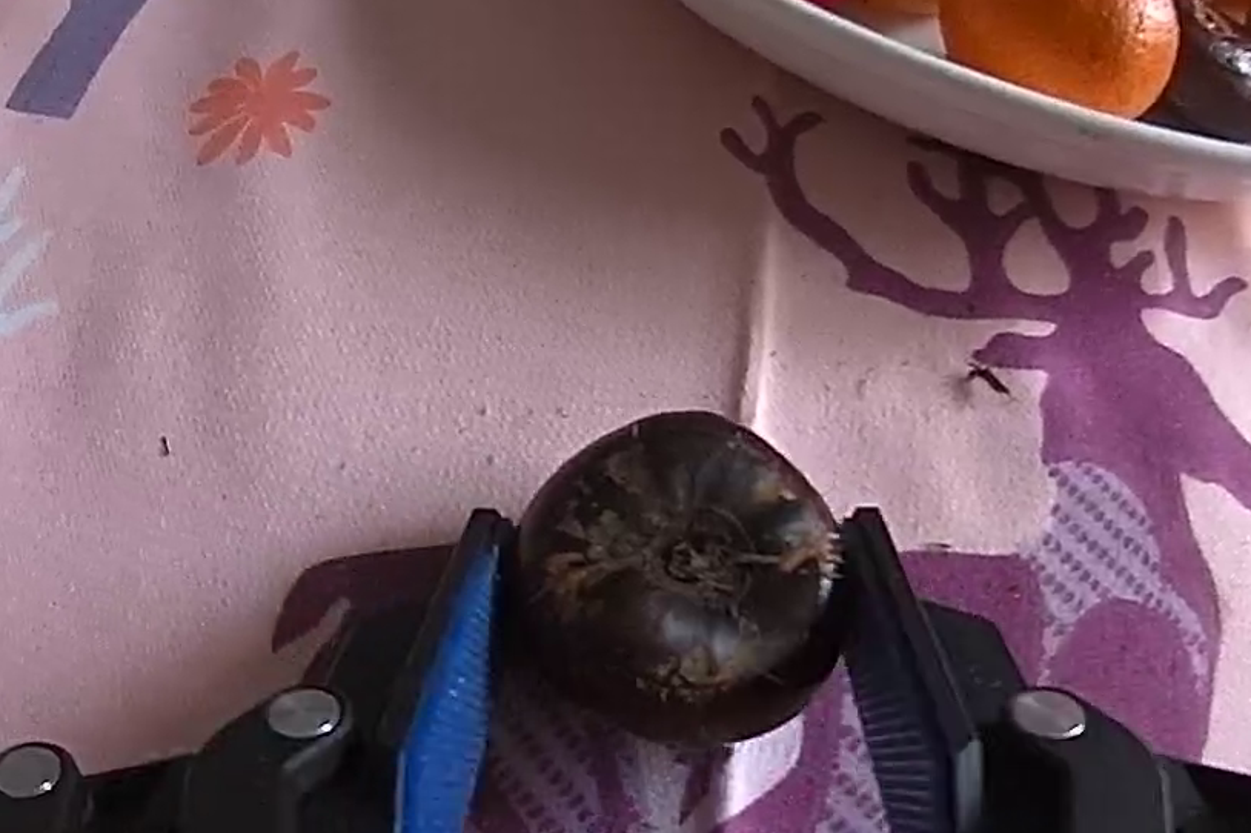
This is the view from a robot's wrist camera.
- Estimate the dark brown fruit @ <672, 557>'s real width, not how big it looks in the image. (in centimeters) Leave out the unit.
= 4.0
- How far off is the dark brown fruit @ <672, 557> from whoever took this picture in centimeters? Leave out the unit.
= 10.6
